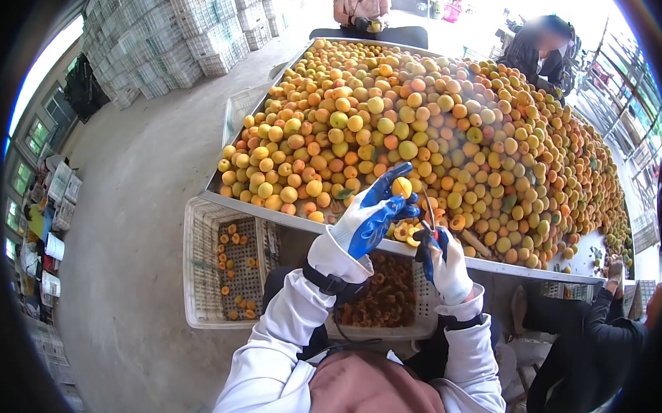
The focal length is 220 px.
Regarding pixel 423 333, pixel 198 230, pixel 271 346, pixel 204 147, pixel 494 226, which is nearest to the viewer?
pixel 271 346

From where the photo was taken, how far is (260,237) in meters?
0.718

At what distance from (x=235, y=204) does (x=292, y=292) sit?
0.328 metres

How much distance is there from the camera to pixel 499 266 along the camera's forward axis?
1.365 ft

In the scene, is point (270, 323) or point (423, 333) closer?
point (270, 323)

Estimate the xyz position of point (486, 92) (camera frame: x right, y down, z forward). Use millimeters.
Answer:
(447, -331, 459)

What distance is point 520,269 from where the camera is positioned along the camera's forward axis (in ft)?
1.302

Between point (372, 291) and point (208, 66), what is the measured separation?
2276 millimetres

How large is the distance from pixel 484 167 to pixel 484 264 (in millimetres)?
260

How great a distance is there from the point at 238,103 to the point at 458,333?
54.43 inches

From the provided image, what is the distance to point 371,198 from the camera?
32.4 cm

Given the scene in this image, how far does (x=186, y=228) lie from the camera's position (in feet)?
2.421

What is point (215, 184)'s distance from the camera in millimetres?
621

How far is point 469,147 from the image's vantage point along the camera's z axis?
499 millimetres

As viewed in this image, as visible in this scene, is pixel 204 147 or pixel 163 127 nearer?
pixel 204 147

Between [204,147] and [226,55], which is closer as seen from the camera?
[204,147]

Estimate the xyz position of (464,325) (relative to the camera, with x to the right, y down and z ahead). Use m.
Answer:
(0.224, 0.205, 0.284)

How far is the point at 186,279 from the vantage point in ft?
2.152

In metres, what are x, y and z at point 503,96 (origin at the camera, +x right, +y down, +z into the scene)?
(0.500, -0.322, 0.436)

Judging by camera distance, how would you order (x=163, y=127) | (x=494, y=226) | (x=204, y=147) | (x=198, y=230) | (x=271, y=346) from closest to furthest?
(x=271, y=346), (x=494, y=226), (x=198, y=230), (x=204, y=147), (x=163, y=127)

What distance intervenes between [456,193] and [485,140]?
18.1cm

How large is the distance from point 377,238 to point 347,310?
495 mm

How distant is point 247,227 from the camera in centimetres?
100.3
